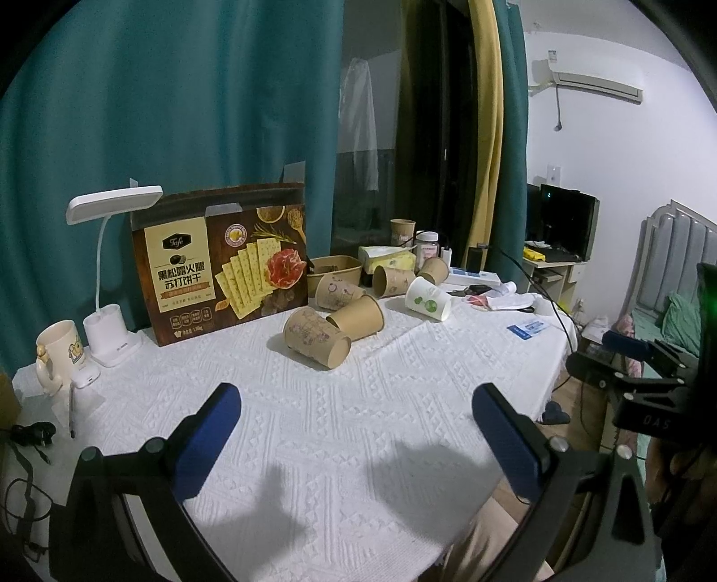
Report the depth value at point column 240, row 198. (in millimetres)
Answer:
about 425 millimetres
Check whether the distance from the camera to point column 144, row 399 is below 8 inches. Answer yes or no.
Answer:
no
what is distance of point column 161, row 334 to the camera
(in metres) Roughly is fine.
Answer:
about 0.41 metres
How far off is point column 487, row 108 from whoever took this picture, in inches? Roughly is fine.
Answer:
about 33 inches
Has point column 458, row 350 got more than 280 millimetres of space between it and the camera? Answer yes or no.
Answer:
yes
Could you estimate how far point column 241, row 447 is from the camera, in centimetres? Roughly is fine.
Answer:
about 26 centimetres
